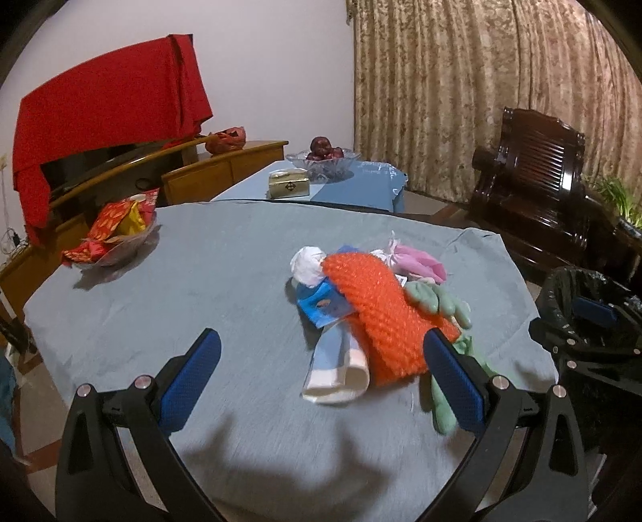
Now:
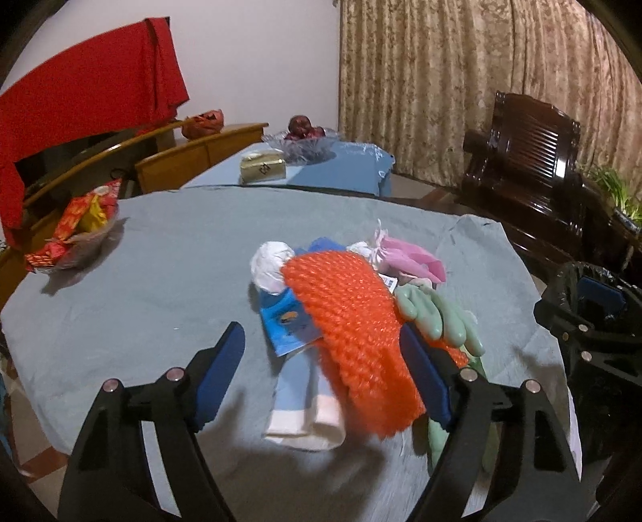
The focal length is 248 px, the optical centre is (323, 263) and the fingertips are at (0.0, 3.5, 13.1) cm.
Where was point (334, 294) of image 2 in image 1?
[361, 280]
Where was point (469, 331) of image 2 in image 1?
[457, 307]
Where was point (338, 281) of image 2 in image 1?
[364, 272]
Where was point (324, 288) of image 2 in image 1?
[354, 276]
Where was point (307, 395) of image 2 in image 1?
[339, 357]
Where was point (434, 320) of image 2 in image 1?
[432, 300]
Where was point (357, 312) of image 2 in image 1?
[377, 293]
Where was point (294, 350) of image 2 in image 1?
[330, 324]
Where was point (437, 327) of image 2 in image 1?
[433, 304]
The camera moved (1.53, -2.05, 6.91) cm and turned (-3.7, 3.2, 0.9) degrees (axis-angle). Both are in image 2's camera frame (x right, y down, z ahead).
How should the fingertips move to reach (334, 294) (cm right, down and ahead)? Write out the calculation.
In image 1: (361, 280)
Lens distortion: small
Without the rotation = (361, 280) rotated by (3.7, -3.2, -0.9) degrees = (347, 263)
Disparity in y = 263 - 294 = -31 px
Pixels from centre = 263 - 263 = 0 px
Depth = (focal length * move down - pixels from centre * move ahead) / disparity = (248 * (-2.05) - 0 * 6.91) / (-31) = (-508.4 - 0) / (-31) = -508.4 / (-31) = 16.4 cm
Right of the camera = (x - centre x) * depth / focal length = (334 - 323) * 16.4 / 248 = 0.7 cm
Down from the camera = (y - centre y) * depth / focal length = (294 - 263) * 16.4 / 248 = 2.0 cm
Offset = (right, down, depth) - fingertips = (0.7, 2.0, 16.4) - (0.0, 3.5, 13.1) = (0.7, -1.5, 3.3) cm
Between the fingers? no
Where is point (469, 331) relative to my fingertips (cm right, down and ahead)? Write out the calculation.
In image 1: (457, 307)
Lens distortion: too large to triangulate
Depth: about 15.6 cm
Right of the camera: about 10.8 cm
Down from the camera: about 5.1 cm
Offset = (right, down, depth) - fingertips = (10.8, 5.1, 15.6) - (0.0, 3.5, 13.1) = (10.8, 1.6, 2.5) cm
Between the fingers? no
